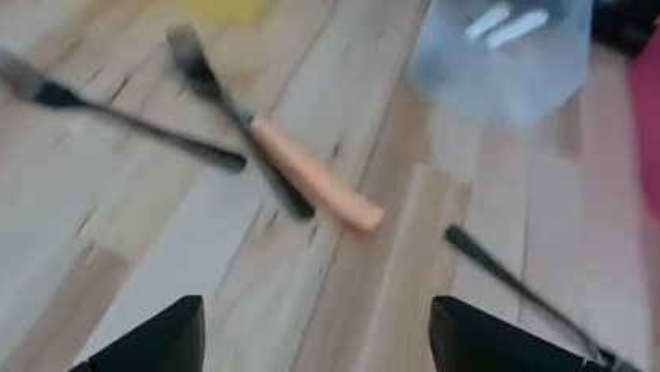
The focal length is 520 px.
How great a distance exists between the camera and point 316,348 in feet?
0.904

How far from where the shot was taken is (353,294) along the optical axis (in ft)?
1.001

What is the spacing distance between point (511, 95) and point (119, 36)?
0.993ft

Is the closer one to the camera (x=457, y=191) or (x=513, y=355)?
(x=513, y=355)

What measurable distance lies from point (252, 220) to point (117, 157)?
0.304 feet

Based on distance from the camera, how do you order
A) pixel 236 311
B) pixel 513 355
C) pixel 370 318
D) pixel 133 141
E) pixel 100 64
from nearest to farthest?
1. pixel 513 355
2. pixel 236 311
3. pixel 370 318
4. pixel 133 141
5. pixel 100 64

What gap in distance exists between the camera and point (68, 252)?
26.3cm

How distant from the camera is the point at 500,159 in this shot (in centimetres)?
42.9

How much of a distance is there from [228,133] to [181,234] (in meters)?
0.090

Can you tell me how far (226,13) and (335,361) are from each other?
0.293 m

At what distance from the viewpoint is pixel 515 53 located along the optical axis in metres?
0.518

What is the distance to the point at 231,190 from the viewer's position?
1.067ft

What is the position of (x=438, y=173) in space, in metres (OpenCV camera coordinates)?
(0.078, -0.008, 0.395)

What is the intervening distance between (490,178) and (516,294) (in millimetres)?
100

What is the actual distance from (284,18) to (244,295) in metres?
0.274

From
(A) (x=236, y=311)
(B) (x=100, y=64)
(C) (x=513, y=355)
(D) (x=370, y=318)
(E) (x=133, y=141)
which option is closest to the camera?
(C) (x=513, y=355)

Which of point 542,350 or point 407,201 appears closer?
point 542,350

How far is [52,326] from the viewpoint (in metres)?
0.236

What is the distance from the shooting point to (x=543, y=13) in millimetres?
538

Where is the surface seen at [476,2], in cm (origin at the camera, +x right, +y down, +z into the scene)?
(14.3, -18.1, 55.1)

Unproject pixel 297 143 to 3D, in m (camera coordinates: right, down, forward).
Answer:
(-0.024, -0.029, 0.370)

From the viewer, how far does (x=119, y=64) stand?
0.364 m

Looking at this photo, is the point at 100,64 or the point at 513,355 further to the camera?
the point at 100,64
